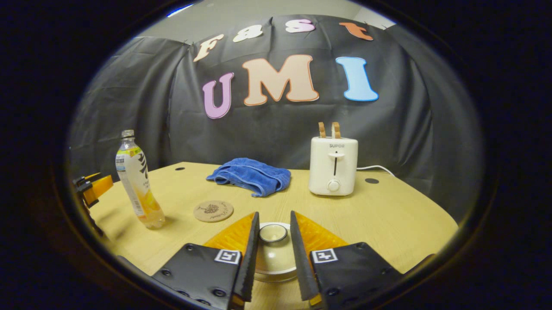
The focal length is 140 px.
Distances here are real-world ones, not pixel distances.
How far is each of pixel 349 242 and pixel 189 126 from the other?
1.049 m

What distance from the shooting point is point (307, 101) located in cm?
61.1

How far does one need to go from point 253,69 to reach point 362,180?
0.842 m

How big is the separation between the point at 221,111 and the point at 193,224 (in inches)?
29.32

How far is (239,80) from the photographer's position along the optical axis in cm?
67.5

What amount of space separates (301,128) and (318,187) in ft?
1.266

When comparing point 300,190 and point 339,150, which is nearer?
point 339,150

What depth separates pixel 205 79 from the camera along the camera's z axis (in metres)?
0.740

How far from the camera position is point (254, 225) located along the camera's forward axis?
0.384 ft

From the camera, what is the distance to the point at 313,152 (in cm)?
37.0

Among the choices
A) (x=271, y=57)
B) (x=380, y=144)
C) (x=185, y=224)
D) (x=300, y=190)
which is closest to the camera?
(x=185, y=224)

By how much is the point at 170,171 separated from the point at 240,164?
49.5 cm

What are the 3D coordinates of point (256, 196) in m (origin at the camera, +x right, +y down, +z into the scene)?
(-0.059, 0.129, 0.383)

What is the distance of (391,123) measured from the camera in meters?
0.479

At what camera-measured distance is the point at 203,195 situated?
0.373 metres

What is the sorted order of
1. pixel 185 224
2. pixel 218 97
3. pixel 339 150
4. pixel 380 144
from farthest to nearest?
pixel 218 97, pixel 380 144, pixel 339 150, pixel 185 224

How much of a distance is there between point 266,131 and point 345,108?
0.420 metres

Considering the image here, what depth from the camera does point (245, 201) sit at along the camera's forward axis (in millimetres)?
355

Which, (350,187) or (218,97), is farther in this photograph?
(218,97)

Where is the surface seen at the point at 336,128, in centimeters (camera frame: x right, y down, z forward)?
(19.6, -10.7, 41.7)

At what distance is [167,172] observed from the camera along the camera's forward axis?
23.38 inches

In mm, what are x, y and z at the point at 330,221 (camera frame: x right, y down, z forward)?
(113, 153, 251)

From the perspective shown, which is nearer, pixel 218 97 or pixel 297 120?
pixel 297 120
